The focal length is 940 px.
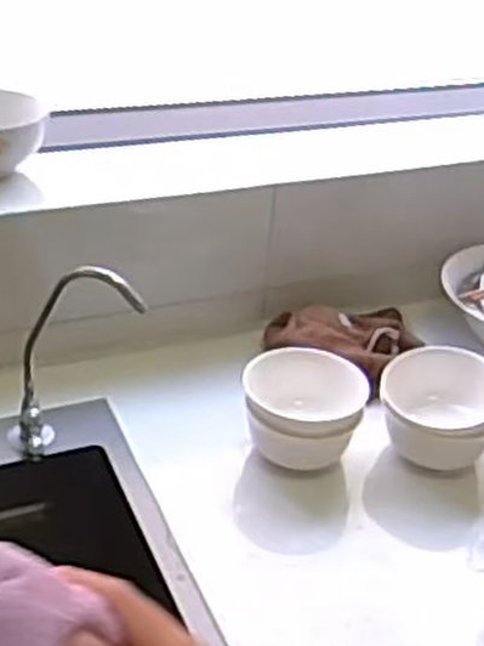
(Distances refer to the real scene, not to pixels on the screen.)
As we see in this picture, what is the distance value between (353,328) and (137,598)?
656 millimetres

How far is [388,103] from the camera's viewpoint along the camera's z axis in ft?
4.201

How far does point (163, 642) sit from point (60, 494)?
1.586 ft

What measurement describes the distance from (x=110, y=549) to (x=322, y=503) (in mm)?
206

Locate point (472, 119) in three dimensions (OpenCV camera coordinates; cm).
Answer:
(31.4, -27.7, 126.1)

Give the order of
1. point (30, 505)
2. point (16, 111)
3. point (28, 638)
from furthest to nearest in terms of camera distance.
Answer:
point (16, 111) → point (30, 505) → point (28, 638)

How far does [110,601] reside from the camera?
0.438 m

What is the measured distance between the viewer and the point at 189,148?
1348 millimetres

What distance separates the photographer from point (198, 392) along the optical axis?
1084 millimetres

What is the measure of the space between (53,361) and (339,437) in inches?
13.93

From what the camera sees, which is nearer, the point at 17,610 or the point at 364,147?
the point at 17,610

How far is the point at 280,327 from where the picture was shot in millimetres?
1035

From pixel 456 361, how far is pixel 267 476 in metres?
0.223

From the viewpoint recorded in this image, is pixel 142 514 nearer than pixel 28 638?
No

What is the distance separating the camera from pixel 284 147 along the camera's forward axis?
1.331 meters

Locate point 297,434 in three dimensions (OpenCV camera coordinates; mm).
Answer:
(52, 104, 889)

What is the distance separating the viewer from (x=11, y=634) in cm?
40.0

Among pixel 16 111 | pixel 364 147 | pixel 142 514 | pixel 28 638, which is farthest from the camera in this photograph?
pixel 364 147

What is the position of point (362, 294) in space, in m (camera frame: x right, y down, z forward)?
(0.151, -0.036, 1.178)

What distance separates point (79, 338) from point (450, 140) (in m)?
0.561

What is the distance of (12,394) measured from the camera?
897 millimetres

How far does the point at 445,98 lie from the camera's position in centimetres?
128.8

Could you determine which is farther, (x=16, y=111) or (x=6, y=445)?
(x=16, y=111)
